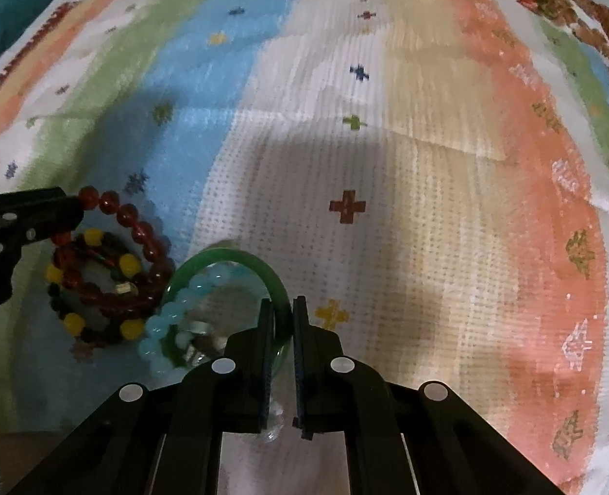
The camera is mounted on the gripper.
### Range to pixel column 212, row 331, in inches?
5.5 inches

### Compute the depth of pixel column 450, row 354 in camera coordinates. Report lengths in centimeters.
13.7 centimeters

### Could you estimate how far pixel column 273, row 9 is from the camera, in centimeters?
24.2 centimeters

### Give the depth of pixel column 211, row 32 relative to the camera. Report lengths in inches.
9.1 inches

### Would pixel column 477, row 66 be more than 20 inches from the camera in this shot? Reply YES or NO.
NO

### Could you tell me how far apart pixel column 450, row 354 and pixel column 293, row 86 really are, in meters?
0.200 meters

